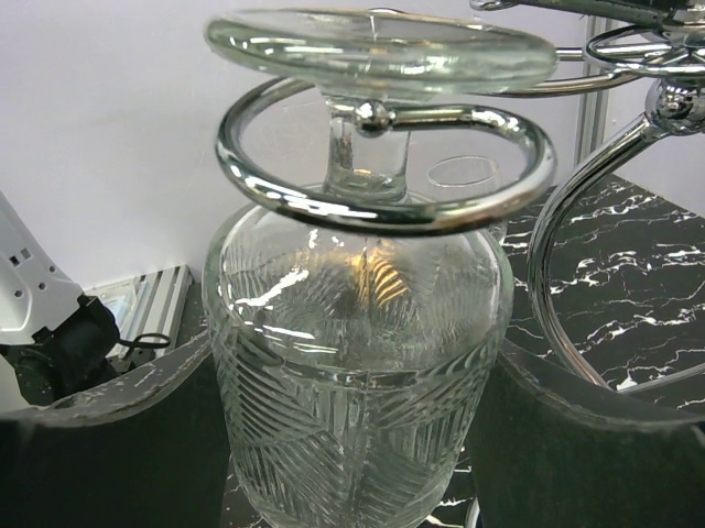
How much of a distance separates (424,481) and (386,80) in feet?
0.305

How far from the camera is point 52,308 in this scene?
0.369 m

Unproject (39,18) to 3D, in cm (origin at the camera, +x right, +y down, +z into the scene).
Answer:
(-38.7, -30.5, 52.0)

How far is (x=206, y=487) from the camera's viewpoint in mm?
106

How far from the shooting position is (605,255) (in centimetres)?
55.8

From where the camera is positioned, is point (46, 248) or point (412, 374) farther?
point (46, 248)

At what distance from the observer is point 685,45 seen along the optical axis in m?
0.111

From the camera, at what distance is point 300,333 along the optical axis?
8.8cm

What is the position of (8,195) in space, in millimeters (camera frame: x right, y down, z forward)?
(-509, -107, 623)

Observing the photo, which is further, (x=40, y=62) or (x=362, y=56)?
(x=40, y=62)

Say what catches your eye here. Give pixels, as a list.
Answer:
- upside-down wine glass [358,364]

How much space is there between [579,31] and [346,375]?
76.9 cm

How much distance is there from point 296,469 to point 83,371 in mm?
379

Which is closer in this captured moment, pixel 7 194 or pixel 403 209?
pixel 403 209

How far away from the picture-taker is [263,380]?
0.090 m

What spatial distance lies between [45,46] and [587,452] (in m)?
0.706

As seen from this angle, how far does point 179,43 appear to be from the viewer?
1.850 ft

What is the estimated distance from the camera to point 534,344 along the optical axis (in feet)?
1.495
